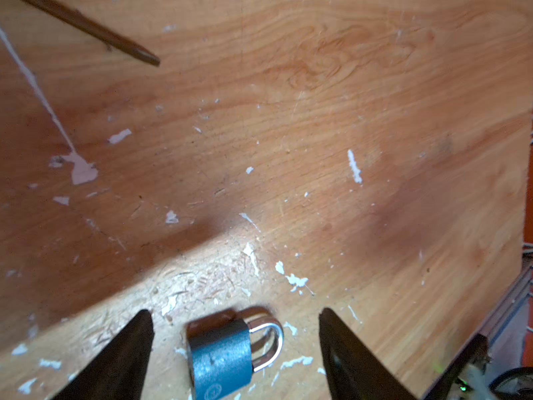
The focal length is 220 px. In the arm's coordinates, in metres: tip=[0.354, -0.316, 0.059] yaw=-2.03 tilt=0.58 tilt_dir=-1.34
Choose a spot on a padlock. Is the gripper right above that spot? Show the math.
Padlock: pixel (223, 365)
Spot straight below the gripper: (201, 280)
Offset right in the picture ≈ 0.008 m
Offset up in the picture ≈ -0.043 m
Picture right, in the arm's axes = (cos(yaw), sin(yaw)) = (cos(-2.03), sin(-2.03)) = (-0.443, -0.896)
Picture up, in the arm's axes = (-sin(yaw), cos(yaw)) = (0.896, -0.443)
Move = offset right · picture right + offset up · picture up = 0.008 · (-0.443, -0.896) + (-0.043) · (0.896, -0.443) = (-0.042, 0.012) m
New position = tip + move = (0.354, -0.316) + (-0.042, 0.012) = (0.312, -0.304) m
Length of the move = √((-0.042)² + 0.012²) = 0.044 m
Lined up (within 0.02 m)? 0.044 ≥ 0.02, so no
